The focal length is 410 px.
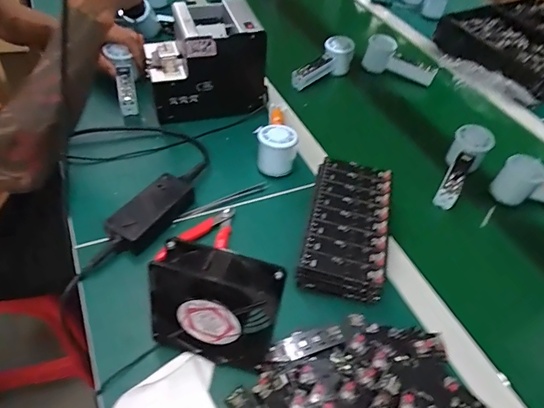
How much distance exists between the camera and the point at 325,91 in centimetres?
89.9

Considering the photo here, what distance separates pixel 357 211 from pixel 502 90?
514mm

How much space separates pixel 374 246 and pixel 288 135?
20.6 centimetres

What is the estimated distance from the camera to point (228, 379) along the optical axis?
0.41m

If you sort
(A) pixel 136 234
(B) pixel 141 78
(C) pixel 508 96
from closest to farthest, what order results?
(A) pixel 136 234 → (B) pixel 141 78 → (C) pixel 508 96

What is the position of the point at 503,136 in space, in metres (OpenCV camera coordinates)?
(0.481, -0.141, 0.858)

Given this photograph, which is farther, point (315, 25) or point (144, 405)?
point (315, 25)

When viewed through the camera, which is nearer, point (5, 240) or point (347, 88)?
point (5, 240)

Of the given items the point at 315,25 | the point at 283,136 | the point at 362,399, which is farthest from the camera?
the point at 315,25

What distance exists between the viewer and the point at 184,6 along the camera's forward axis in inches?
26.52

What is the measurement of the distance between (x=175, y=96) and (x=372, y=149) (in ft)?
1.78

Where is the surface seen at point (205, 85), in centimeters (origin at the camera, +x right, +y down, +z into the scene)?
(-10.5, -18.8, 65.5)

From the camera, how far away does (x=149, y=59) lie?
673 millimetres

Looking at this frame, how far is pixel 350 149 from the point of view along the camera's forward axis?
3.343 feet

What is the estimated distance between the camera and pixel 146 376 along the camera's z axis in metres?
0.41

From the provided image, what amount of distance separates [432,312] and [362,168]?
0.22 metres

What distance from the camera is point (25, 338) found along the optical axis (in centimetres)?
101.8

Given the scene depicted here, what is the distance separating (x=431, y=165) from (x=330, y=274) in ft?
2.14

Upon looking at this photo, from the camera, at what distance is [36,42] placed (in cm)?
92.0

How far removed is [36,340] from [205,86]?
2.631 feet

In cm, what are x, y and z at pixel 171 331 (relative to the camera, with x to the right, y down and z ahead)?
(-10.1, 12.8, 41.6)

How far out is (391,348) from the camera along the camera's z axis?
0.42 meters

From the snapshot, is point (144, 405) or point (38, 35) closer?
point (144, 405)
